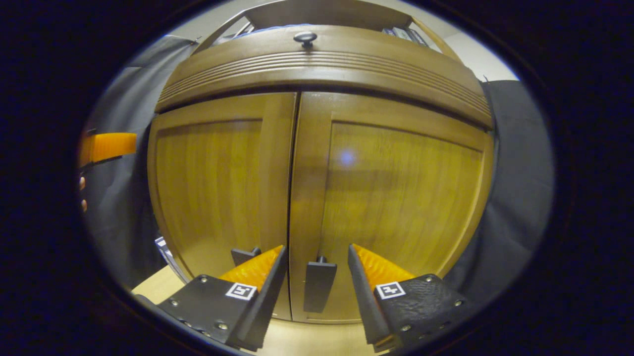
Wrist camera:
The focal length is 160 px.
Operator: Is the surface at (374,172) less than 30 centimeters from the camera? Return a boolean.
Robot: true
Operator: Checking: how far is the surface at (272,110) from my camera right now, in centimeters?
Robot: From where the picture was taken, the surface at (272,110) is about 12.9 centimeters away.
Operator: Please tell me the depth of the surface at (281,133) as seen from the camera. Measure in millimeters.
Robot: The surface at (281,133) appears at a camera distance of 133 millimeters.
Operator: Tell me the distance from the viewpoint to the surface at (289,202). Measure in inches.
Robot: The z-distance from the camera to the surface at (289,202) is 5.9 inches.
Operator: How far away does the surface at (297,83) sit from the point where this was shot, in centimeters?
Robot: Looking through the camera, the surface at (297,83) is about 12.0 centimeters away.
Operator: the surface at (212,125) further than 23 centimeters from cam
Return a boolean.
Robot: false
